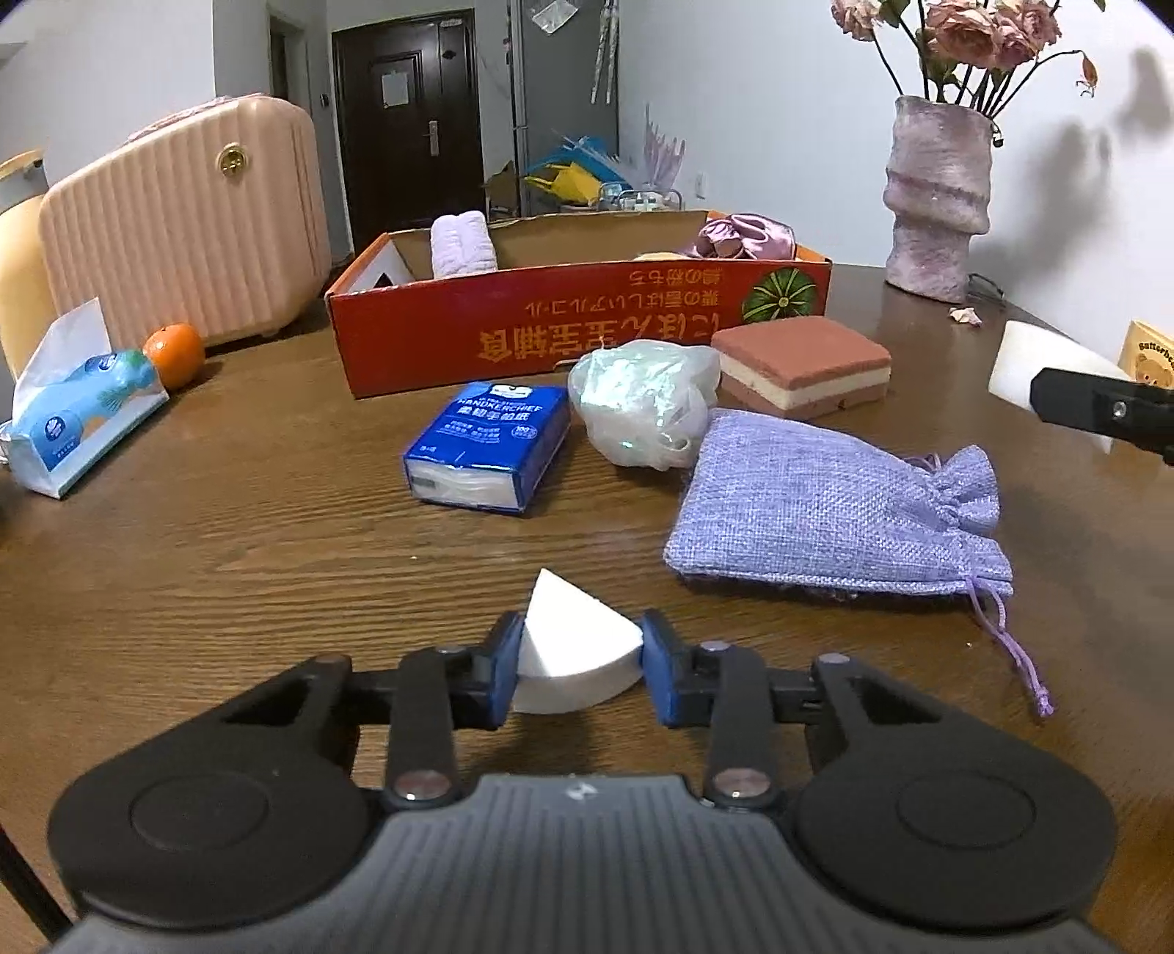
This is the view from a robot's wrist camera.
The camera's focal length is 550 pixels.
### Imagine someone sliding the orange-and-red cardboard box at (569, 293) over to the orange fruit at (173, 349). Right or left, in the image?
left

### Is the blue tissue pack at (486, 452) less than 3cm in width? (Y/N)
N

### Tell me whether the orange fruit at (173, 349) is left or right of the blue tissue pack in the image.
left

### Compared with the orange fruit at (173, 349), is the blue tissue pack closer to the camera or farther from it?
closer

### Starting at the orange-and-red cardboard box at (569, 293) in the picture, would you move down or up to reach the blue tissue pack?
down

